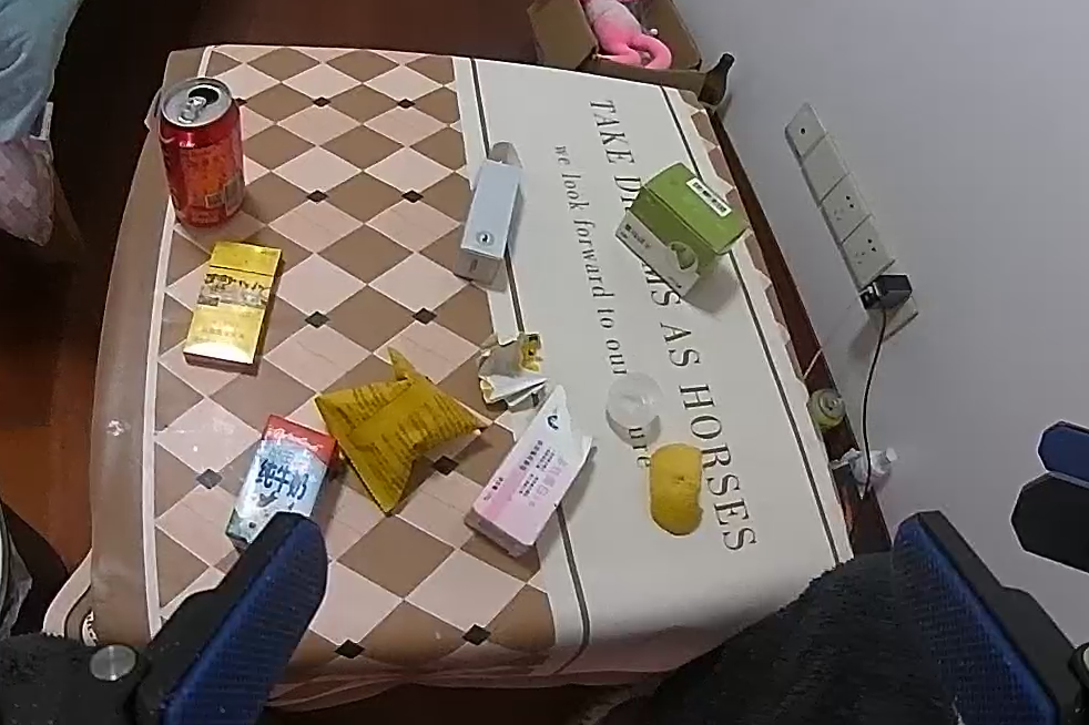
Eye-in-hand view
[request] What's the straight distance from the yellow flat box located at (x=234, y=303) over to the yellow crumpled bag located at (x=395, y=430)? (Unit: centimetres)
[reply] 16.1 cm
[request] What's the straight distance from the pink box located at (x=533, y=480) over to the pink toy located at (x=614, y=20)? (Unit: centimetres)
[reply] 108.4 cm
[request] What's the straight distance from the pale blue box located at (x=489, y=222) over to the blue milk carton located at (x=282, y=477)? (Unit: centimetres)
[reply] 25.4 cm
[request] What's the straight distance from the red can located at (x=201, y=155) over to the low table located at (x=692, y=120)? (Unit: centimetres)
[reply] 52.3 cm
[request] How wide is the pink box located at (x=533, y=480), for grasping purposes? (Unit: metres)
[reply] 0.046 m
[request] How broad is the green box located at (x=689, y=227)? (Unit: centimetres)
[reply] 9.0 cm
